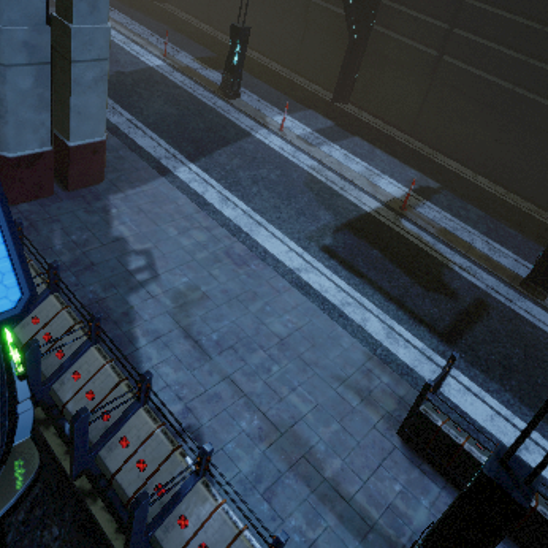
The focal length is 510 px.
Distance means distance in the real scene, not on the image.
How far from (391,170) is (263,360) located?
884 cm

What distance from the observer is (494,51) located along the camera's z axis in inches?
570

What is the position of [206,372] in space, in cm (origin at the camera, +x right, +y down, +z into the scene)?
(-104, 148, 847)

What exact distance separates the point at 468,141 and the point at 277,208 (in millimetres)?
8190

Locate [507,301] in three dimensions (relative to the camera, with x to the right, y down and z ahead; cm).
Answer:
(535, 56, 1156)

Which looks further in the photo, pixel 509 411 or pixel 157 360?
pixel 509 411

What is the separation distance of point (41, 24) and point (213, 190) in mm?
5219

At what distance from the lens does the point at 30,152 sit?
32.0 ft

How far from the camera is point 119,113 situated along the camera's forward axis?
46.9ft

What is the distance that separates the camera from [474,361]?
9913 mm

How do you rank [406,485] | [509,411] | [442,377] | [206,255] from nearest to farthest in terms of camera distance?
[406,485] < [442,377] < [509,411] < [206,255]

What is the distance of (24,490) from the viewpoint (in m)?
5.12

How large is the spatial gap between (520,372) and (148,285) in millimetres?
7237

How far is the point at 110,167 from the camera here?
12.2 m

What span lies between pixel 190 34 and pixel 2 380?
789 inches

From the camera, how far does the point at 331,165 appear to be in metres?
14.7

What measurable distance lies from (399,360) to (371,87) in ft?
40.2

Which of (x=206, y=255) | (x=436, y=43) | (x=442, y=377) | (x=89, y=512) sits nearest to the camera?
(x=89, y=512)

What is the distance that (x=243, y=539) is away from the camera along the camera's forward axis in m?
6.10

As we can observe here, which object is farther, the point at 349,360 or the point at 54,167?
the point at 54,167

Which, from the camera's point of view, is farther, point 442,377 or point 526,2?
point 526,2

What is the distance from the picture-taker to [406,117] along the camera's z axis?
58.0 ft

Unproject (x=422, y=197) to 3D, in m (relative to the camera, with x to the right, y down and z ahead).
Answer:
(4.35, -2.30, 14.44)
